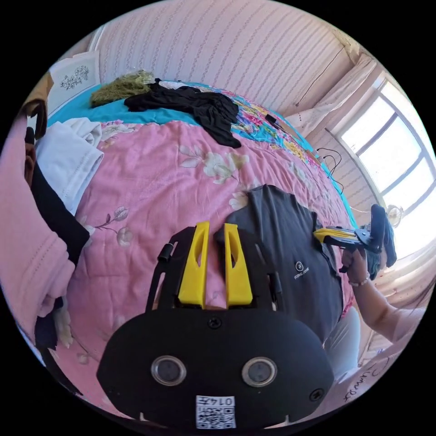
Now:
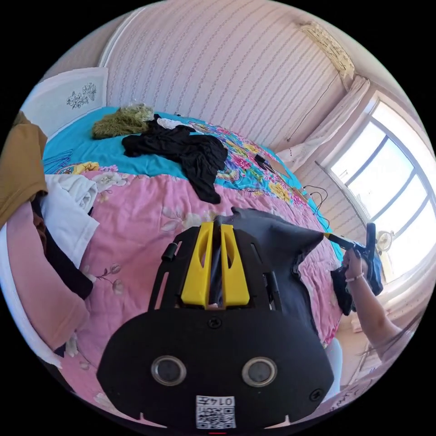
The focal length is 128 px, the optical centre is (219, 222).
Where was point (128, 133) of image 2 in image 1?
[130, 95]
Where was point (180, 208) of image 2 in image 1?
[198, 148]
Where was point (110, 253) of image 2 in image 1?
[116, 195]
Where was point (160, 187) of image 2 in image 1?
[173, 130]
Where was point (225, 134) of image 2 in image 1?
[231, 96]
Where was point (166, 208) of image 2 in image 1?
[183, 147]
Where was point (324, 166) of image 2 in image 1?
[335, 134]
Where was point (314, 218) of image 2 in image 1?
[328, 181]
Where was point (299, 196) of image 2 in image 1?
[313, 158]
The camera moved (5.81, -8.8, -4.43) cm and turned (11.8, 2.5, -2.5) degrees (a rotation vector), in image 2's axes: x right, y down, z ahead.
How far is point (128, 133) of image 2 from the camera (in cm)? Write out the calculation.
Match in image 1: (130, 95)
Lens distortion: too large to triangulate
Depth by eye ≈ 49.8 cm
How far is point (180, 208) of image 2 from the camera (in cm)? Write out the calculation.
Match in image 1: (198, 148)
Lens distortion: too large to triangulate
Depth by eye ≈ 37.4 cm
